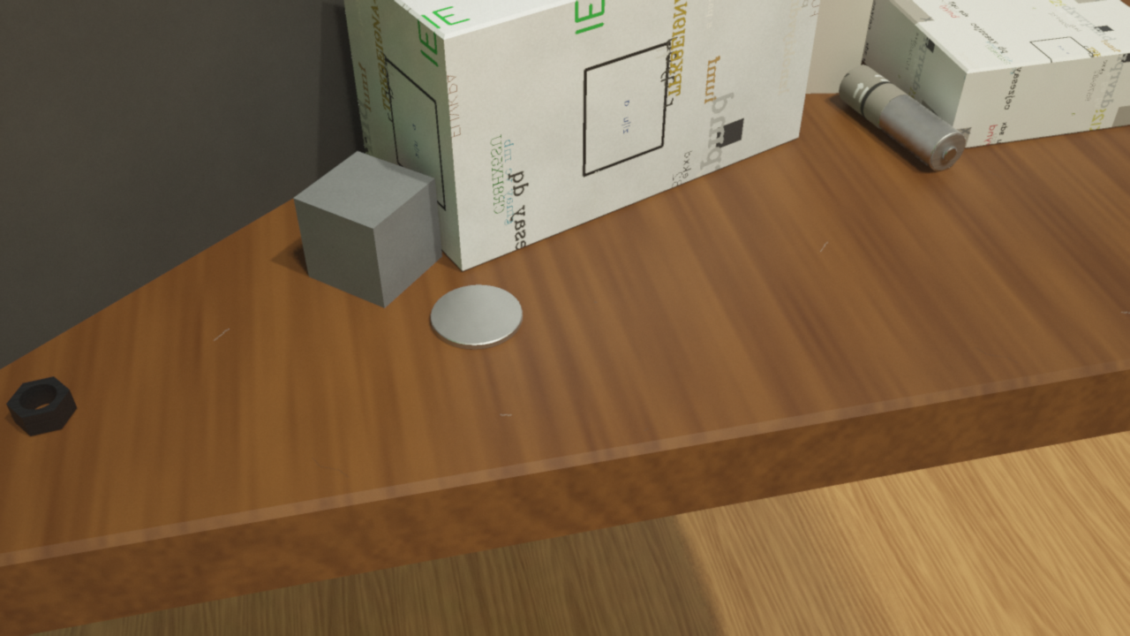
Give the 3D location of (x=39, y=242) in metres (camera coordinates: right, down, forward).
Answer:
(-0.135, -0.019, 0.281)

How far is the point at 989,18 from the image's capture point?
1.229 feet

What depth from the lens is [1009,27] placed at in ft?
1.213

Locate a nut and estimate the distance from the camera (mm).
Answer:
(38, 397), 276 mm

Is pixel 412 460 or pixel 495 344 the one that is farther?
pixel 495 344

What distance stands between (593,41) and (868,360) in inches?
4.45

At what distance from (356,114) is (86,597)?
0.170 m

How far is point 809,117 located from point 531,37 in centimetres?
13.7

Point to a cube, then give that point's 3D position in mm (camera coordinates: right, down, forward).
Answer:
(369, 228), at (-52, -24, 289)

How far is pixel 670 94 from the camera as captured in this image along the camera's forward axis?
326mm

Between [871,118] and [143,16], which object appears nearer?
[143,16]

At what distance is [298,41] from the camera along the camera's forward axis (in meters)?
0.322

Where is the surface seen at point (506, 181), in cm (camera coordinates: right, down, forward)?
(-1.6, -3.8, 30.8)

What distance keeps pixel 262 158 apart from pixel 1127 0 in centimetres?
35.8

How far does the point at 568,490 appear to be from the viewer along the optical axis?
0.270 meters

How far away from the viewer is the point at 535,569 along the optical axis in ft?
3.292

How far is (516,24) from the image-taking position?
0.918 feet

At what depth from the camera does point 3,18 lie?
250 millimetres
